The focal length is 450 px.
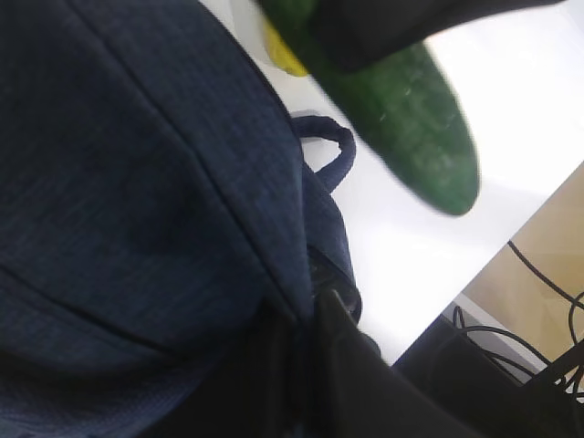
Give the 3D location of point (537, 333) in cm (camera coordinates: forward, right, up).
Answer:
(140.5, 75.9, -40.1)

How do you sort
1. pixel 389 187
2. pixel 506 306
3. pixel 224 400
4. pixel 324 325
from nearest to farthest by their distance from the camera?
pixel 224 400 → pixel 324 325 → pixel 389 187 → pixel 506 306

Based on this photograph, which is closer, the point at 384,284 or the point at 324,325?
the point at 324,325

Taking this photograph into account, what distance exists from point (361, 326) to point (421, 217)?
99 mm

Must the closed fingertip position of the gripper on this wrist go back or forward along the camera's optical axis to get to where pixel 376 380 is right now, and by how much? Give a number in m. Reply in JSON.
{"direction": "back", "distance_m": 0.044}

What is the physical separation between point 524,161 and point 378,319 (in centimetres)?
19.0

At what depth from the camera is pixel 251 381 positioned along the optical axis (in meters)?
0.076

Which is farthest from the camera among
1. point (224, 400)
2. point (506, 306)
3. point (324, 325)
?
point (506, 306)

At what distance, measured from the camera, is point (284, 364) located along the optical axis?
86 mm

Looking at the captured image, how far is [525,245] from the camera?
1.444 m

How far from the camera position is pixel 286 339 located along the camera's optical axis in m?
0.092

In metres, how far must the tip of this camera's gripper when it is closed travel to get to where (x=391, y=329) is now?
0.264

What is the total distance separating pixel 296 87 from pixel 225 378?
256 millimetres

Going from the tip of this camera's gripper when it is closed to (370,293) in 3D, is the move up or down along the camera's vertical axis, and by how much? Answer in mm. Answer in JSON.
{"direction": "down", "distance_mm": 35}

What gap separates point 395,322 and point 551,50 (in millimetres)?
271

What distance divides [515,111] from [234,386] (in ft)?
1.263

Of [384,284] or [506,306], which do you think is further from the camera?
[506,306]

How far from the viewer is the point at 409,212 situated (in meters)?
0.358

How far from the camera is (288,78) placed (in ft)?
1.001

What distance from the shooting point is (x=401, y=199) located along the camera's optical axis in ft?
1.162

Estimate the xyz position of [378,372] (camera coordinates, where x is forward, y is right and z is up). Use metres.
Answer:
(0.079, 0.015, -0.030)

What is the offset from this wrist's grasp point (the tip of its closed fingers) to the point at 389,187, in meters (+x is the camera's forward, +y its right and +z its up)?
(0.229, 0.073, 0.048)

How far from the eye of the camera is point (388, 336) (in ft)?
1.190

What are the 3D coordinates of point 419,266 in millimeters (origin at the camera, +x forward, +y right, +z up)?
(367, 104, -51)

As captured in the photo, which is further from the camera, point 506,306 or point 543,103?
point 506,306

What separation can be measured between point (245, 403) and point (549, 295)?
1593 mm

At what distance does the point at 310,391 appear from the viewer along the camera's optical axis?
0.088m
